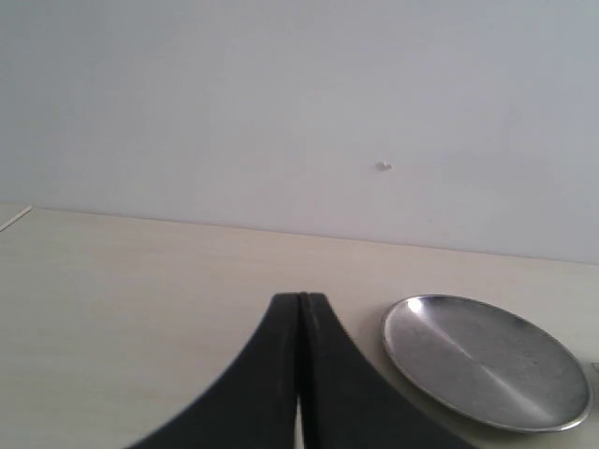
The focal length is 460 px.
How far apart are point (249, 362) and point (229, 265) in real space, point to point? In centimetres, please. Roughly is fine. about 52 centimetres
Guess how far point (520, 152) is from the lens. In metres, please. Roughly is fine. about 0.64 metres
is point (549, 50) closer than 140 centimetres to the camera yes
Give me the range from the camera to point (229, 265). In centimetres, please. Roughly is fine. about 60 centimetres
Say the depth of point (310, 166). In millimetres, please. about 649 millimetres
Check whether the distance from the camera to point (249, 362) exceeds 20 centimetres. no
